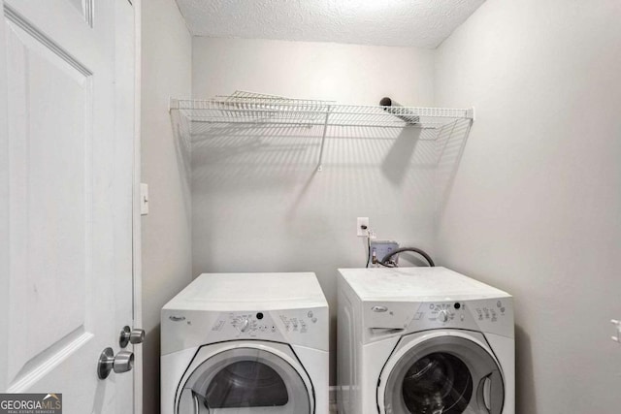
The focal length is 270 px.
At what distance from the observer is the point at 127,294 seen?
833 mm

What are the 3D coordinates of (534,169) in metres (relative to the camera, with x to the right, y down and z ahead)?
(0.98, -0.17, 1.17)

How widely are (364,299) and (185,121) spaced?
146 cm

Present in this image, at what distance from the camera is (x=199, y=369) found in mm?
1066

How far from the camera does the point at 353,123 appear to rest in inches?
72.9

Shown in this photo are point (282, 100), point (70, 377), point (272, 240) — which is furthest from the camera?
point (272, 240)

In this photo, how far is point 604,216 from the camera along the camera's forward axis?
91 cm

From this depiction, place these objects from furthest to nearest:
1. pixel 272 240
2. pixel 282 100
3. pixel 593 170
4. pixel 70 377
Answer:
pixel 272 240 → pixel 282 100 → pixel 593 170 → pixel 70 377

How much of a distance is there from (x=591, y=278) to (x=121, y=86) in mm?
1675

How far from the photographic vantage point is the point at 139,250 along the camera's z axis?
0.97m

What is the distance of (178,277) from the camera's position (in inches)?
59.2

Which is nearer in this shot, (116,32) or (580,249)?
(116,32)

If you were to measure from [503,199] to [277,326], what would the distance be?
1.24 meters

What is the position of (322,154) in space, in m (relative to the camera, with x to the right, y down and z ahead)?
(0.08, -0.36, 1.85)

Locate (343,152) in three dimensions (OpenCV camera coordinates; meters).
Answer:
(0.23, -0.38, 1.87)

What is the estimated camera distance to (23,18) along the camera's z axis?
0.45 metres

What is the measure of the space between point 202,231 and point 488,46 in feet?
6.51

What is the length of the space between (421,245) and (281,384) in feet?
4.25

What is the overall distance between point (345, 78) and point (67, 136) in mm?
1688

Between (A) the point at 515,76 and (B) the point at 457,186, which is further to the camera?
(B) the point at 457,186

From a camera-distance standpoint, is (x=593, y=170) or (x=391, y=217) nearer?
(x=593, y=170)

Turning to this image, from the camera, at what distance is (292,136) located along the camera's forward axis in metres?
1.83

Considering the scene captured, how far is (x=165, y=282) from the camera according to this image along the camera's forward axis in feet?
4.35
